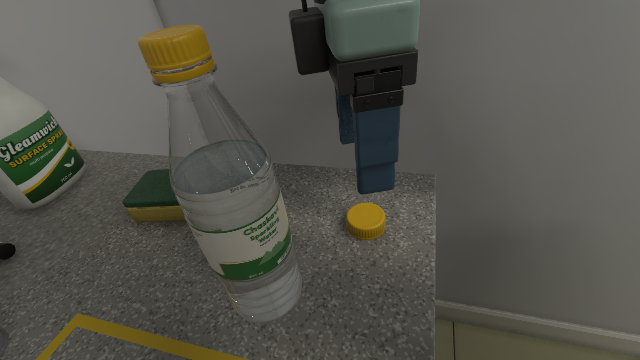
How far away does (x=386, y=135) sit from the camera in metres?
0.213

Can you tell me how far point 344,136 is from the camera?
30.5 centimetres

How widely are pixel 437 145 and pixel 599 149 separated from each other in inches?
12.32

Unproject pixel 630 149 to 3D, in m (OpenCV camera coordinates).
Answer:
(0.622, -0.061, 0.637)

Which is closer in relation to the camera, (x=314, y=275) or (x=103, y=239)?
(x=314, y=275)

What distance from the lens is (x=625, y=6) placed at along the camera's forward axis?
0.508 metres

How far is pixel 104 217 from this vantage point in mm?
395

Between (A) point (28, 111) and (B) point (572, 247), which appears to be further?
(B) point (572, 247)

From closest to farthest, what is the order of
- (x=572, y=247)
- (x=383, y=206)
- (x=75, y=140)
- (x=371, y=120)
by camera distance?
(x=371, y=120)
(x=383, y=206)
(x=75, y=140)
(x=572, y=247)

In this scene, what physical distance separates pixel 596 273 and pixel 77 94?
1279 mm

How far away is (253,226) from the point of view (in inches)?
7.70

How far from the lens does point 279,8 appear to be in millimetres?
655

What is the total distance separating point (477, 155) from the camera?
0.736m

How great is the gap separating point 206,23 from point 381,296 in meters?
0.709

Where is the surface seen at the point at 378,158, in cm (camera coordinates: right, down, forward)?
(4.1, -1.5, 22.4)

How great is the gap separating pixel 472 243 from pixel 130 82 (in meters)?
0.954

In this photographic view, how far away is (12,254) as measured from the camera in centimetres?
36.0

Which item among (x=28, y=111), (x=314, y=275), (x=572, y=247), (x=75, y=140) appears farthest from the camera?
(x=572, y=247)

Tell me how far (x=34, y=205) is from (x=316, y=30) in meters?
0.451

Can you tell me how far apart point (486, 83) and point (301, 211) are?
502mm

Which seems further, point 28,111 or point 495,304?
point 495,304

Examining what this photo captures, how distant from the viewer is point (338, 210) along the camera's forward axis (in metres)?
0.355

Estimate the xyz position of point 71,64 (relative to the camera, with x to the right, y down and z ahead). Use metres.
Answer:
(-0.441, -0.205, 0.564)
